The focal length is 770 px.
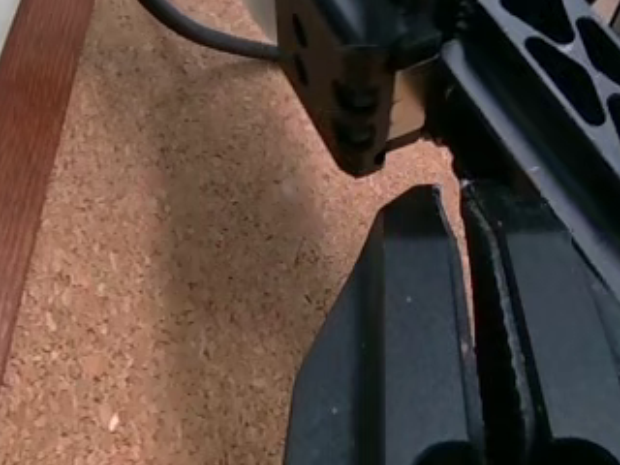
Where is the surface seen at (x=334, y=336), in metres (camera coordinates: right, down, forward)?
(0.002, 0.009, 0.072)

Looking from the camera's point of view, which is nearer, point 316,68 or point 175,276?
point 316,68

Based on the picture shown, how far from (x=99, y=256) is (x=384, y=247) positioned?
0.111 meters

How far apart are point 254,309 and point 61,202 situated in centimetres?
5.1

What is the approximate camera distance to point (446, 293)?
2.83 inches

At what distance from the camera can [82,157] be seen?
0.615ft

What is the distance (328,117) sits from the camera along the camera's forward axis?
12.8 cm

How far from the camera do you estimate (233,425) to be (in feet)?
0.546

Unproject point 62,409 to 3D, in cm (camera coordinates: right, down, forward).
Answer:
(-4.5, 3.2, 15.1)

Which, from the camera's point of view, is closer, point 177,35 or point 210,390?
point 210,390

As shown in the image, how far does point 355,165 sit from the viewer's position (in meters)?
0.139

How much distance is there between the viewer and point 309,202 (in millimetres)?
219

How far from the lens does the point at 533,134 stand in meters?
0.106

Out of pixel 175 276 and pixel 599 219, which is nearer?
pixel 599 219

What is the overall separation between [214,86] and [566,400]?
183mm

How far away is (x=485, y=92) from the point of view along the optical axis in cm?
11.1

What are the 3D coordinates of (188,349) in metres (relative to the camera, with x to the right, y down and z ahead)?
(-0.026, 0.025, 0.172)

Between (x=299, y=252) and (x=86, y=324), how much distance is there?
0.062 metres

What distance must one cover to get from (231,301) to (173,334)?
18 millimetres

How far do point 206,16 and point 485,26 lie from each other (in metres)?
0.156

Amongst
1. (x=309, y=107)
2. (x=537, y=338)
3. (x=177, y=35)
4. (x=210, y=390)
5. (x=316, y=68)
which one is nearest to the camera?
(x=537, y=338)

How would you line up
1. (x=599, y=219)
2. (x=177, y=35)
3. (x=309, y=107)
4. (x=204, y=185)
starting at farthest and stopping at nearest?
(x=177, y=35) > (x=204, y=185) > (x=309, y=107) > (x=599, y=219)

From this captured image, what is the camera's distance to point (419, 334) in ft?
0.223
